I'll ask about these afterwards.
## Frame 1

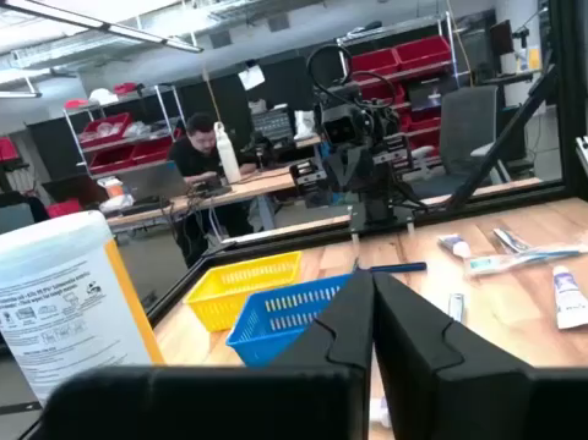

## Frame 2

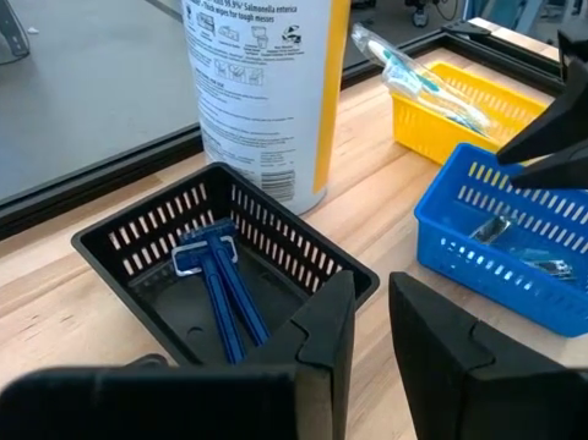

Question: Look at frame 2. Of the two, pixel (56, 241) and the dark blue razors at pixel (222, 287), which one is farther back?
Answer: pixel (56, 241)

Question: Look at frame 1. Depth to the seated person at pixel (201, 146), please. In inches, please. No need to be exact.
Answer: 105

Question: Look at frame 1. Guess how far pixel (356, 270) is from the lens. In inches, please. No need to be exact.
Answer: 24

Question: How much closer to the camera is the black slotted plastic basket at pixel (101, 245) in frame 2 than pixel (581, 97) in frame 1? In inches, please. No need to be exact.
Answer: 14

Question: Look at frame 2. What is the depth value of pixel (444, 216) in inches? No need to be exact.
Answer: 13

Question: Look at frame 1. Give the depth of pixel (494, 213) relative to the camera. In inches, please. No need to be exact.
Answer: 28

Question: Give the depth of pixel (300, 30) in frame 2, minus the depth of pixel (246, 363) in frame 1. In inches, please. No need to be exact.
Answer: -7

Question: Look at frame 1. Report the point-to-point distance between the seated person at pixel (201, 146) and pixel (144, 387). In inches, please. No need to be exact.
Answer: 108

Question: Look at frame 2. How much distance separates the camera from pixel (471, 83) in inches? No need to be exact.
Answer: 17

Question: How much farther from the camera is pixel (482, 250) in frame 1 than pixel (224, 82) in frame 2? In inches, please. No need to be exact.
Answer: 12

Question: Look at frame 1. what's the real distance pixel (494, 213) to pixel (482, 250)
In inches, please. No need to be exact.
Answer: 7

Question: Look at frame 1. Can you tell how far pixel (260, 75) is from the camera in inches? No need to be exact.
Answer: 179

